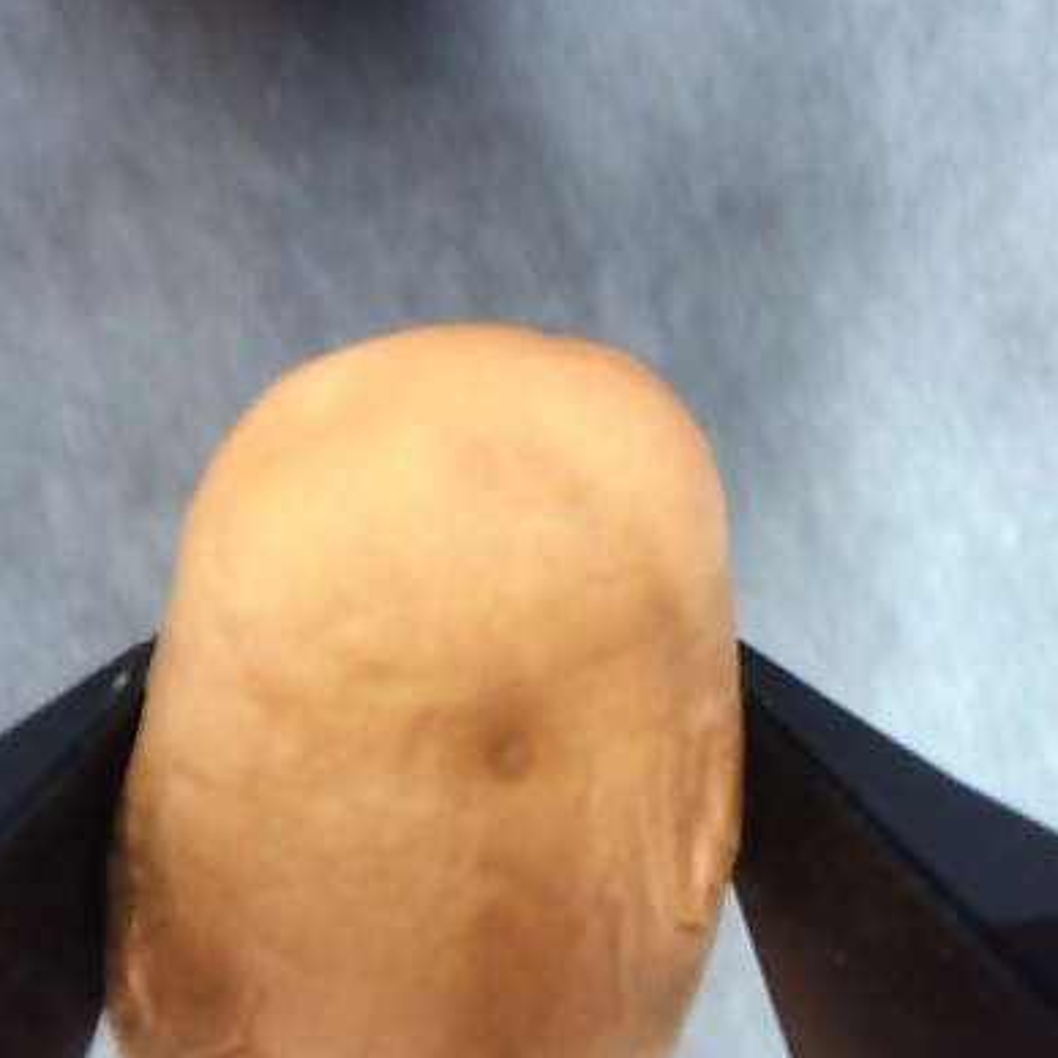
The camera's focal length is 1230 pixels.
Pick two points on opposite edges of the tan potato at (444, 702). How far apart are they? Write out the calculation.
True size ≈ 4.7 cm
Endpoints: (148, 702), (737, 702)
Size in the image = 737 − 148 = 589 px
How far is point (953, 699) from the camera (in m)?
0.15
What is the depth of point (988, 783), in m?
0.15
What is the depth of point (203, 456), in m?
0.15
